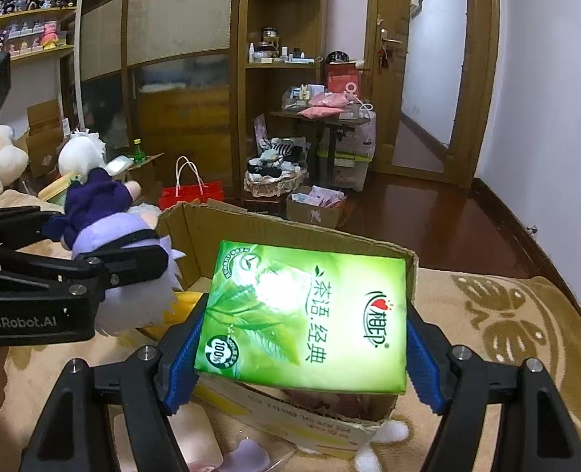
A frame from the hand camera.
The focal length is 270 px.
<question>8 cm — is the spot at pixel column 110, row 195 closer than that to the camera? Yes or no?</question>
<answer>no</answer>
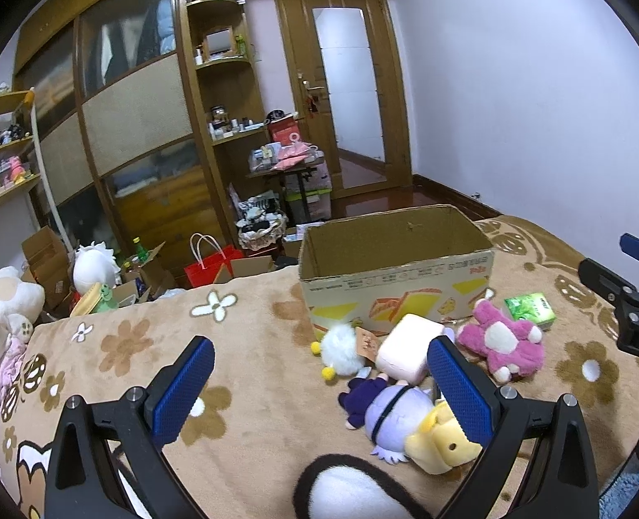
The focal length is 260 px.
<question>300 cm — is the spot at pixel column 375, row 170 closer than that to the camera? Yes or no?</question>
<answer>yes</answer>
